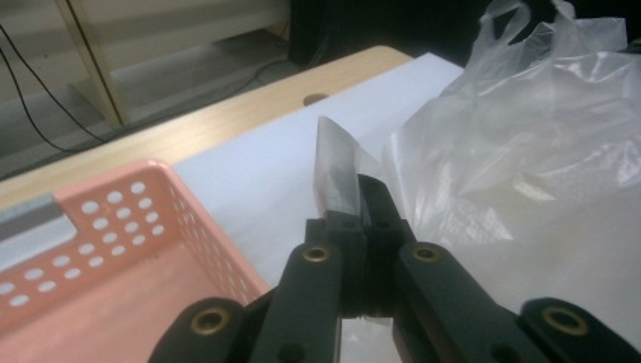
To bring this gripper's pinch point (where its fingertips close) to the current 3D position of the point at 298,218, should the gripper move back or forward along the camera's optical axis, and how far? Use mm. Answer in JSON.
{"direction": "forward", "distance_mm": 189}

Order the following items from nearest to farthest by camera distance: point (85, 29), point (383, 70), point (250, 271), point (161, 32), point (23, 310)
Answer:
point (250, 271) < point (23, 310) < point (383, 70) < point (85, 29) < point (161, 32)

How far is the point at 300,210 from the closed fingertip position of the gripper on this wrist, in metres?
0.198

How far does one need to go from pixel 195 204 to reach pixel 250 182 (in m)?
0.126

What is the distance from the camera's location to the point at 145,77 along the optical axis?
1.635 m

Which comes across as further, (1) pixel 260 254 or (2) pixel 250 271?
(1) pixel 260 254

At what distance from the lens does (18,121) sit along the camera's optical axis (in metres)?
1.381

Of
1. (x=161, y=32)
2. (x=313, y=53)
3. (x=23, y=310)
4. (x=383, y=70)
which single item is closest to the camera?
(x=23, y=310)

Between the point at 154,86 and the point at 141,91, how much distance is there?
0.219 feet

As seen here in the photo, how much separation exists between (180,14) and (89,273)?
4.640 feet

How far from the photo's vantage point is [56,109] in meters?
1.428

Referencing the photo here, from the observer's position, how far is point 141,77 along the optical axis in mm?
1630

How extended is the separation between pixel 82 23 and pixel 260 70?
856 millimetres

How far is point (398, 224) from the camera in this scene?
85 millimetres

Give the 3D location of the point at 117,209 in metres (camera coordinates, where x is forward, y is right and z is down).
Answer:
(0.224, -0.140, 0.019)

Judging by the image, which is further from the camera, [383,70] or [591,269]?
[383,70]

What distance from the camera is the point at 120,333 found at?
0.221m

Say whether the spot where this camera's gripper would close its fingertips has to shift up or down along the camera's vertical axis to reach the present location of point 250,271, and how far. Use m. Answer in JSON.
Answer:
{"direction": "down", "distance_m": 0.040}

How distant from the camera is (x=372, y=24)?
124.8 cm

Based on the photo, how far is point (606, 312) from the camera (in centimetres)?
26.2

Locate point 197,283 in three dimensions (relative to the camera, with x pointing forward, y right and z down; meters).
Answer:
(0.250, -0.094, 0.078)

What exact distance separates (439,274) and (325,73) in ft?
1.684

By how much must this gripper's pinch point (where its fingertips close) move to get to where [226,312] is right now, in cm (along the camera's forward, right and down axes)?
(-5.5, -2.7, 1.6)

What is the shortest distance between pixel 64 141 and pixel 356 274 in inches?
64.14

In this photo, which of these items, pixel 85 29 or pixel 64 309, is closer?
pixel 64 309

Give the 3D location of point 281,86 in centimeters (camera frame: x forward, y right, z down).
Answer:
(49.8, -5.9, -14.4)

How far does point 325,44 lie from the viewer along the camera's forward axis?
1.473 m
